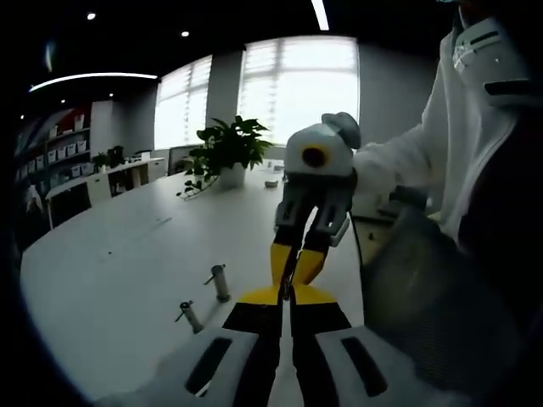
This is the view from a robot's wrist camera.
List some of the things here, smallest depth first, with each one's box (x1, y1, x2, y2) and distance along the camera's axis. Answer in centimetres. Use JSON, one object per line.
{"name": "metal cylinder with pin", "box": [204, 265, 231, 303], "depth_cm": 23.9}
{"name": "green potted plant", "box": [185, 116, 272, 192], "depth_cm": 79.0}

